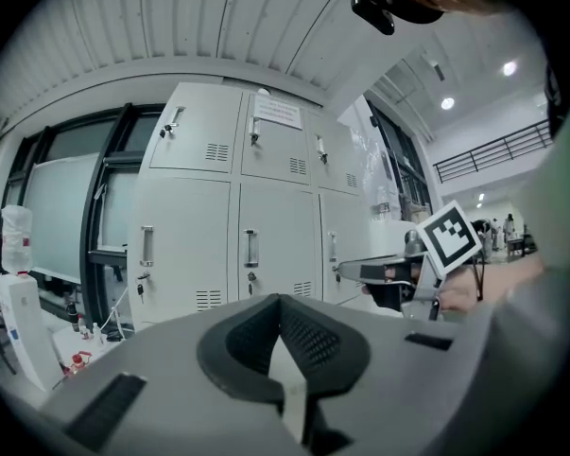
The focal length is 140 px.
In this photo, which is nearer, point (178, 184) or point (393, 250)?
point (178, 184)

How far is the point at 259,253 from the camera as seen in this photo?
414mm

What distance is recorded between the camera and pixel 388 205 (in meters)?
0.751

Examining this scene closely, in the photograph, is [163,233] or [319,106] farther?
[319,106]

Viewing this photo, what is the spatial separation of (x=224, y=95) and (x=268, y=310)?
0.727 meters

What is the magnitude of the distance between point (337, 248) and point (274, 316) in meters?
0.493

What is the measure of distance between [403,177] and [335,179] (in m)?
3.450

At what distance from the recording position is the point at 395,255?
19.0 centimetres

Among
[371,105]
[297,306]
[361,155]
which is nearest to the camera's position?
[297,306]

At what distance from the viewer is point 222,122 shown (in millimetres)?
413

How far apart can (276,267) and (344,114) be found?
6.963 ft

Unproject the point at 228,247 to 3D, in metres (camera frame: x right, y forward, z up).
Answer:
(-0.158, 0.382, -0.055)

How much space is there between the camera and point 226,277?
1.211 ft

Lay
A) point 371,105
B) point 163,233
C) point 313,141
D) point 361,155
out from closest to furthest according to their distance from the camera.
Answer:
point 163,233, point 313,141, point 361,155, point 371,105

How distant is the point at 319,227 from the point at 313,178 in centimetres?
19.3

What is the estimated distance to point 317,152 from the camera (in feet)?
1.861

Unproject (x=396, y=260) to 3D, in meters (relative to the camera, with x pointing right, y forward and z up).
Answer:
(0.150, 0.165, -0.044)

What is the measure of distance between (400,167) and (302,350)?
3978mm

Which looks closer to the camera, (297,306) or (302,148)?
(297,306)

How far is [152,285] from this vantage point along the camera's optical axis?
283 millimetres

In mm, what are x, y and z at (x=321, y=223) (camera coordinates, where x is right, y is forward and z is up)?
(136, 522, 15)

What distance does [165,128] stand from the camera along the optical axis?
308 mm

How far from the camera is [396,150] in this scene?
2952 mm
